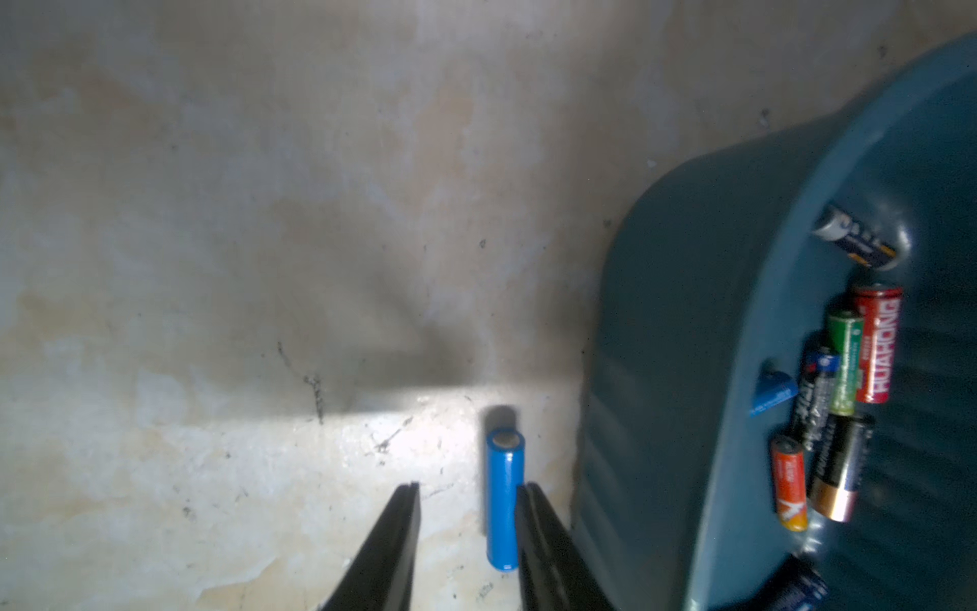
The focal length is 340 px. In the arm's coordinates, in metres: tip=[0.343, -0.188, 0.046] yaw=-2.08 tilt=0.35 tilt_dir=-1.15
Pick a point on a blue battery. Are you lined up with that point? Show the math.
Blue battery: at (501, 496)
Where the gripper would land: (461, 436)
Offset right in the image ~ 0.012 m
Offset up in the image ~ -0.016 m
Image right, in the arm's axes = (cos(yaw), sin(yaw)) = (cos(-2.08), sin(-2.08)) = (-0.487, -0.873)
Image up, in the arm's axes = (-sin(yaw), cos(yaw)) = (0.873, -0.487)
Move = offset right * image right + offset up * image up = 0.012 * (-0.487, -0.873) + (-0.016) * (0.873, -0.487) = (-0.020, -0.003) m
Target = tip + move = (0.343, -0.188) + (-0.020, -0.003) = (0.323, -0.191) m
Distance to move = sqrt((-0.020)**2 + (-0.003)**2) = 0.02022 m
Lined up (within 0.02 m)? 0.02022 >= 0.02, so no
